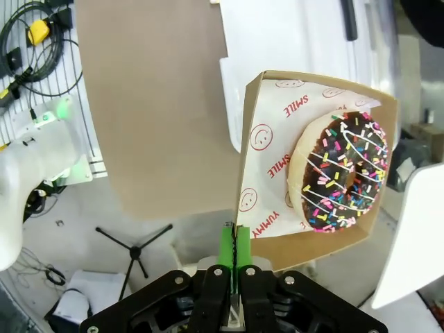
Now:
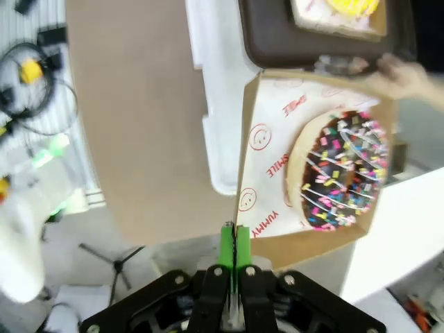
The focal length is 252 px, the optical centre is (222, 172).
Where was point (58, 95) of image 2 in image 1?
[66, 54]
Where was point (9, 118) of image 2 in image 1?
[12, 80]
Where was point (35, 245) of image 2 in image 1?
[16, 209]
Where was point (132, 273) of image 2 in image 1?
[150, 260]
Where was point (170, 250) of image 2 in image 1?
[190, 238]
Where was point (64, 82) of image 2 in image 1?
[72, 41]
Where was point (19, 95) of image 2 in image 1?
[26, 56]
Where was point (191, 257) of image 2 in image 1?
[211, 245]
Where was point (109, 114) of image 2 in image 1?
[113, 61]
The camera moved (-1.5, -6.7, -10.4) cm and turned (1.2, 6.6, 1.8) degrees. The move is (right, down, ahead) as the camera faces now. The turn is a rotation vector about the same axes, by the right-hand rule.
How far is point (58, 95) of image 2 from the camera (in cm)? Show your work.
In image 1: (66, 54)
Lens distortion: too large to triangulate
Estimated depth: about 55.9 cm
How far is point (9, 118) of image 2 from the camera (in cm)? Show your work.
In image 1: (12, 80)
Lens distortion: too large to triangulate
Estimated depth: about 52.1 cm
